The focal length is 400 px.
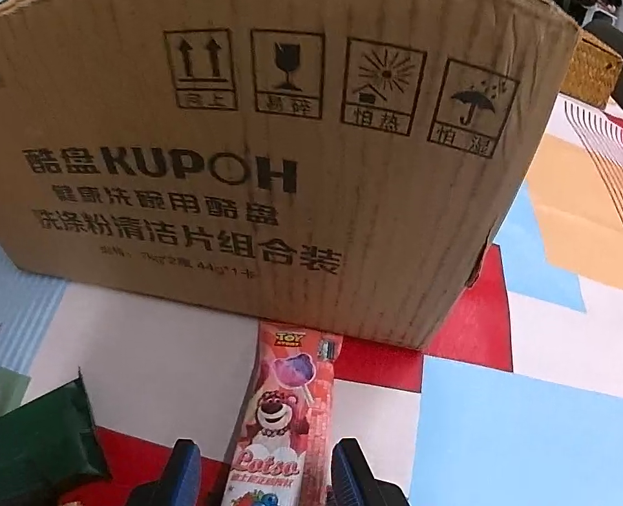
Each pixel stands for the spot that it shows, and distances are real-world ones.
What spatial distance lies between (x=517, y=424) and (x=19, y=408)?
238 millimetres

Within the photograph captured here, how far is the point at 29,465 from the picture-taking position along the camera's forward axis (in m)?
0.122

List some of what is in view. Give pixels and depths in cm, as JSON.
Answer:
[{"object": "pink Lotso lollipop packet", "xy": [279, 472], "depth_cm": 12.1}, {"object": "cardboard box", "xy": [260, 156], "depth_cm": 10.9}, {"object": "patterned bench", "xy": [550, 415], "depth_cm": 16.1}]

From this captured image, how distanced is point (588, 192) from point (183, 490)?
36.1cm

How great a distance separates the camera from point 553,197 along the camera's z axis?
10.63 inches

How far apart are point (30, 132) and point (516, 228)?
266mm

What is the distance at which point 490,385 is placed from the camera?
0.558 feet

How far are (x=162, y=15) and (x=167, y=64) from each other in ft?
0.046

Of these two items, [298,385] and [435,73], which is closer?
[435,73]

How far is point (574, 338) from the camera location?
0.190m

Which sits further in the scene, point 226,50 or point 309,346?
point 309,346

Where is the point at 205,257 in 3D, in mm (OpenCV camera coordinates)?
(-40, 1, 151)

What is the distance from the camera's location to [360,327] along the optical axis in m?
0.167

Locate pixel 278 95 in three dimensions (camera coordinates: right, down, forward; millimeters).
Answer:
(-7, -39, 93)

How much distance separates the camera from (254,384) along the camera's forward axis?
0.165 metres

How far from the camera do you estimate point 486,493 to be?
13.7 cm

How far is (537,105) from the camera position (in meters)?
0.078

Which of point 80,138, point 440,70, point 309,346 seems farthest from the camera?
point 309,346
